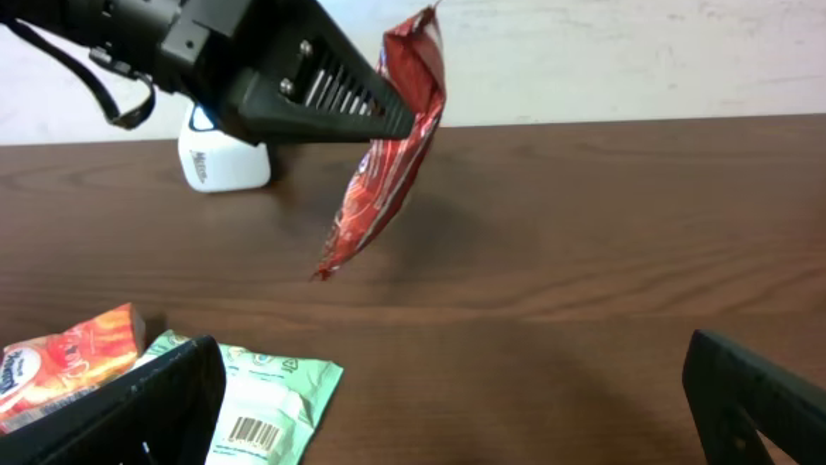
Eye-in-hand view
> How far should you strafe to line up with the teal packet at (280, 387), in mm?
My estimate is 94 mm left.
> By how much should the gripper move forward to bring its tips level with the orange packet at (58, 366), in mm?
Something like 131 mm.
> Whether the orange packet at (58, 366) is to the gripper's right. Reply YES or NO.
NO
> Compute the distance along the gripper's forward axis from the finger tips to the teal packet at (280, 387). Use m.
About 0.117 m, forward only.
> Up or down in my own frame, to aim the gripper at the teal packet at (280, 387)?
To aim directly at the teal packet at (280, 387), the end effector must shift, in its own frame, down.
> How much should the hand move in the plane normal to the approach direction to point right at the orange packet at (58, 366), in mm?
Move the gripper 230 mm left and 125 mm down.
